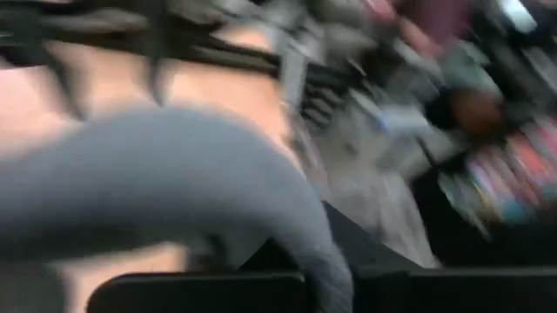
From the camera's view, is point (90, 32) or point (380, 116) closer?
point (90, 32)

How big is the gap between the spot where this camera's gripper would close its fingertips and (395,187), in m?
0.83

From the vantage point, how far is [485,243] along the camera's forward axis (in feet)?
2.20

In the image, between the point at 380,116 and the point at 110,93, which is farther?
the point at 380,116

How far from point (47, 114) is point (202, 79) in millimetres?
281

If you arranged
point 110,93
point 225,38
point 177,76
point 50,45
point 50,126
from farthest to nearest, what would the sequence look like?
point 225,38 → point 177,76 → point 110,93 → point 50,126 → point 50,45

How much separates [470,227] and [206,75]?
738 millimetres

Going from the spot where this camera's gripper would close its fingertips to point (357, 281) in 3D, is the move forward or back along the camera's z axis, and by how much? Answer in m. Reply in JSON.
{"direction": "back", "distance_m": 0.054}

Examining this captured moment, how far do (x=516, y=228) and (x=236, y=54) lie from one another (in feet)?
2.51

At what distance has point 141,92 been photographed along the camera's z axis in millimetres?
526

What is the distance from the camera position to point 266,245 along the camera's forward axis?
0.223 ft

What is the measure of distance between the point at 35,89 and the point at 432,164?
0.93 metres

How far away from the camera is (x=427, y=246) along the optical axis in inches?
30.12

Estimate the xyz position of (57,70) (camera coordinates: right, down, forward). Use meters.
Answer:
(-0.177, -0.071, 0.222)

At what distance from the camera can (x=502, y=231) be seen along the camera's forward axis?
0.65 meters

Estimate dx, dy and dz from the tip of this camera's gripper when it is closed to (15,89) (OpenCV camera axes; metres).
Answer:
(-0.426, -0.130, 0.328)

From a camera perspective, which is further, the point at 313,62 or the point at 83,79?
the point at 313,62

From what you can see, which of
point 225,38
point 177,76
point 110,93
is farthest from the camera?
point 225,38

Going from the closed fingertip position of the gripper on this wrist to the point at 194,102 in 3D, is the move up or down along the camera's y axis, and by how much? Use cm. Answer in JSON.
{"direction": "up", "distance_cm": 13.4}

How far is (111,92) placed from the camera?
50.1 cm

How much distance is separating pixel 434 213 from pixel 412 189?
0.328 ft

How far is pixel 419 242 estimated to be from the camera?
763 mm

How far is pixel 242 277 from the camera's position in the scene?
35 millimetres

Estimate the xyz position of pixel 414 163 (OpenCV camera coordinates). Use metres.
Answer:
(0.416, 0.014, 0.873)

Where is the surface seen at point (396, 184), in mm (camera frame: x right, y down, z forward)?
(356, 78, 867)

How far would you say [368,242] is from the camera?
0.228 ft

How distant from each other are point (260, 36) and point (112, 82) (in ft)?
1.34
